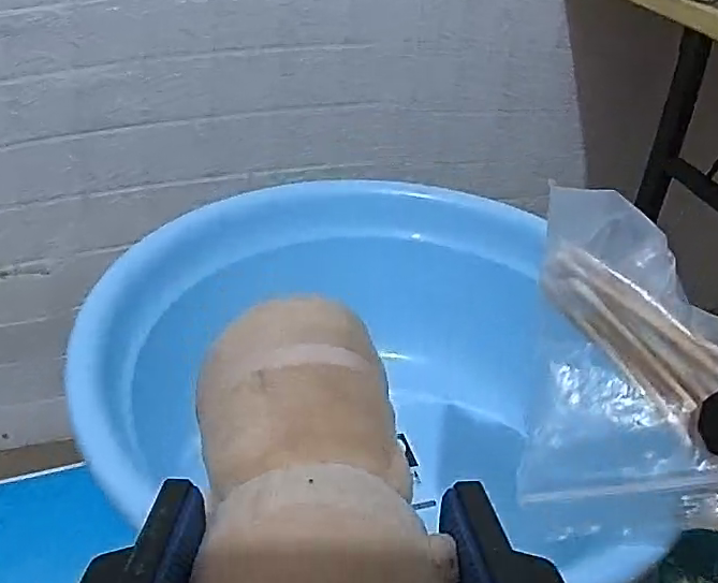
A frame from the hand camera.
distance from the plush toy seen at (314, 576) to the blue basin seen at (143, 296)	21.1 centimetres
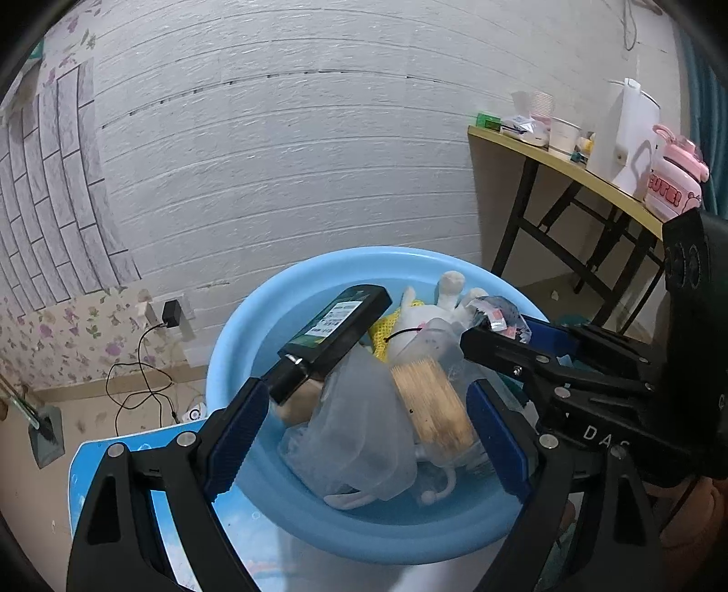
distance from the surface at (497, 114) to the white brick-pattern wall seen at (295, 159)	56.5 centimetres
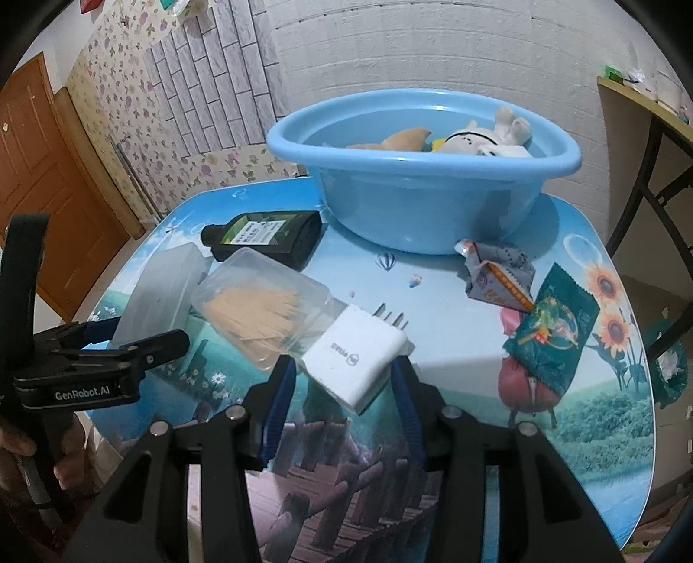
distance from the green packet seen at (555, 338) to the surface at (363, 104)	29.8 centimetres
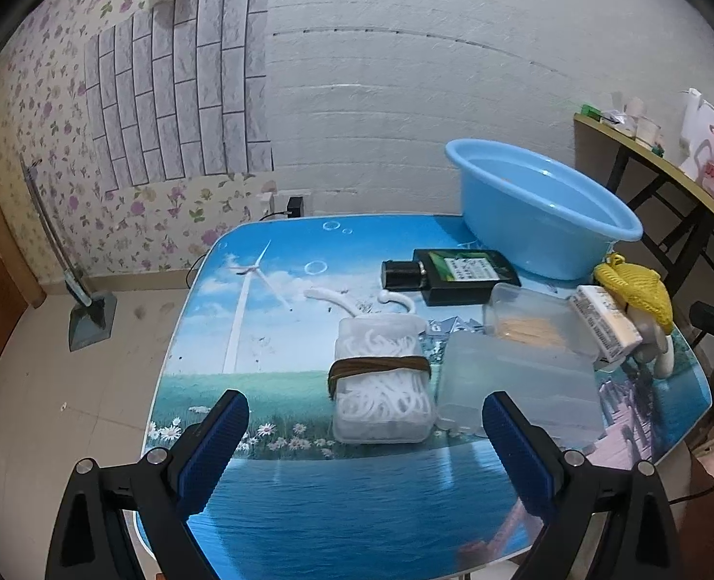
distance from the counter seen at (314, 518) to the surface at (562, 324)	21.6 centimetres
